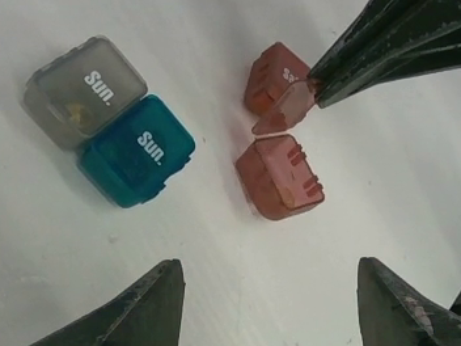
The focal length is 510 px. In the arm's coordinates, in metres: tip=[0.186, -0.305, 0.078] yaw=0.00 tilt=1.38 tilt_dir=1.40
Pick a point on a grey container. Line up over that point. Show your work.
Grey container: pixel (75, 96)
Spot straight below the gripper: (146, 312)
Gap right in the image ≈ -0.049 m
Gap up in the image ≈ 0.064 m
Image right, in the arm's axes = (cos(yaw), sin(yaw)) = (cos(0.00), sin(0.00)) = (1.000, 0.000)
Image up, in the arm's axes = (-sin(yaw), cos(yaw)) = (0.000, 1.000)
Move = gap right * image right + gap up * image up = -0.049 * (1.000, 0.000) + 0.064 * (0.000, 1.000) = (-0.049, 0.064) m
New position = tip + move = (0.186, -0.305) + (-0.049, 0.064) = (0.137, -0.241) m
Length of the move = sqrt((-0.049)^2 + 0.064^2) = 0.081 m
Lined up to begin with (within 0.02 m)? 0.081 >= 0.02, so no
